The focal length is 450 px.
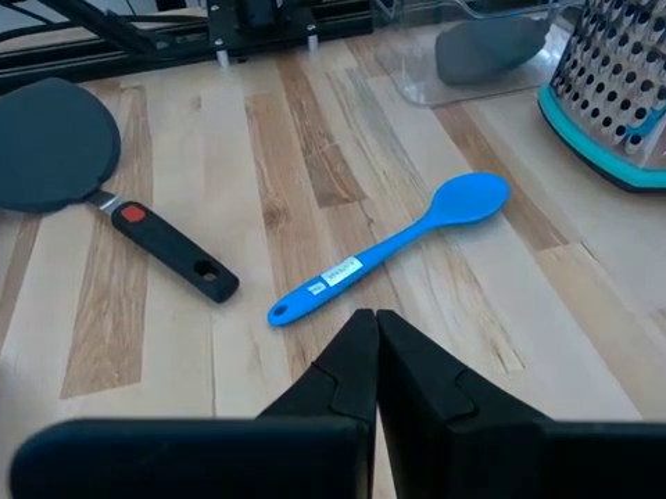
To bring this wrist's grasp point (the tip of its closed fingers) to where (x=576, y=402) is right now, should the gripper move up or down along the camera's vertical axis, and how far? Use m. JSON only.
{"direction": "down", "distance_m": 0.063}

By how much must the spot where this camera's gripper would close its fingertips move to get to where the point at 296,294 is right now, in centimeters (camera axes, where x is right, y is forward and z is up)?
(-3.4, 17.6, -0.9)

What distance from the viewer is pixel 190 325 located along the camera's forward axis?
28.8cm

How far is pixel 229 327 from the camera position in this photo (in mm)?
284

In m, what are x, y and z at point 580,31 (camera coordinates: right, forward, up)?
(0.193, 0.349, 0.170)

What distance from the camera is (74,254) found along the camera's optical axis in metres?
0.336

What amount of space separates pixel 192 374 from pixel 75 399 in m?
0.067

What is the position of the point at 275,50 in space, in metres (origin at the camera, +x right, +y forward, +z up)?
(-0.068, 0.533, 0.235)

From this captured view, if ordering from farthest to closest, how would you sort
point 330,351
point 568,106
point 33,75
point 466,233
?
1. point 33,75
2. point 568,106
3. point 466,233
4. point 330,351

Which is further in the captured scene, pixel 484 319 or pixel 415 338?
pixel 484 319

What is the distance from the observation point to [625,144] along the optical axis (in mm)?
323

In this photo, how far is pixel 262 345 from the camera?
274 millimetres

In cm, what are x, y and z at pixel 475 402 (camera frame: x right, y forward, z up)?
(1.9, 6.1, -2.1)

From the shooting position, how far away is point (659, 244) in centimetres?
30.6

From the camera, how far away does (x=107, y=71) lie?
0.519 meters

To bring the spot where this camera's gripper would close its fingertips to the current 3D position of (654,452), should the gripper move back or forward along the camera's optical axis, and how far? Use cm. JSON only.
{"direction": "back", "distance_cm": 7.5}

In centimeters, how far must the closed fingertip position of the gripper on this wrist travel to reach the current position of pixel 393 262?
20.5

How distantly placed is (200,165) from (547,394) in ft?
1.052

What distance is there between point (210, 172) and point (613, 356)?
326mm

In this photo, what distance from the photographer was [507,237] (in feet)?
1.050

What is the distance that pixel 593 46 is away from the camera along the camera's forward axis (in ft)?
1.100

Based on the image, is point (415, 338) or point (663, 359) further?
point (663, 359)

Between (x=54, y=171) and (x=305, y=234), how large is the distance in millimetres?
220

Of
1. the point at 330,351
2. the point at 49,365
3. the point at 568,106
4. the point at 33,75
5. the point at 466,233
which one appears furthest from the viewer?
the point at 33,75

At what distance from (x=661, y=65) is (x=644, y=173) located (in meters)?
0.074

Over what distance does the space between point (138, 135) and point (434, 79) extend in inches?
11.67
